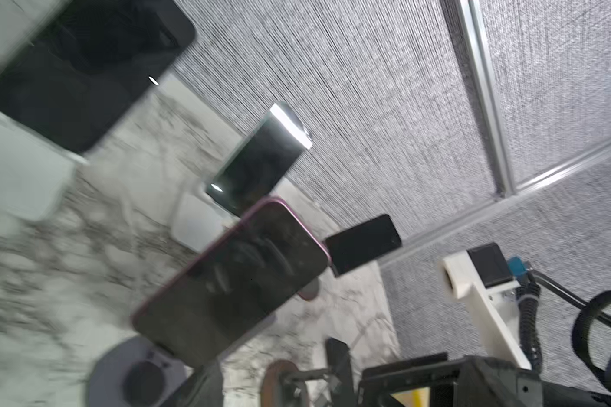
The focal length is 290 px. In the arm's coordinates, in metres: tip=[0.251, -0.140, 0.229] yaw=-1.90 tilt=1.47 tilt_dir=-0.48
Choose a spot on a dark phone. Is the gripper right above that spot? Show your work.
Dark phone: pixel (342, 391)
Going straight down, the gripper lands: below the picture
Offset right in the picture: about 0.340 m
Offset up in the picture: about 0.155 m
Picture right, in the arm's axes = (cos(yaw), sin(yaw)) = (cos(-1.90), sin(-1.90)) = (-0.323, -0.946)
Picture up, in the arm's axes = (-sin(yaw), cos(yaw)) = (0.946, -0.323)
Move = offset right * picture right + offset up * picture up = 0.340 * (-0.323, -0.946) + 0.155 * (0.946, -0.323) = (0.037, -0.372) m
Goal = tip + move = (0.251, -0.140) + (0.037, -0.372) = (0.288, -0.512) m
Length of the move = sqrt(0.037^2 + (-0.372)^2) = 0.374 m
Lined up (within 0.02 m)? 0.374 >= 0.02, so no
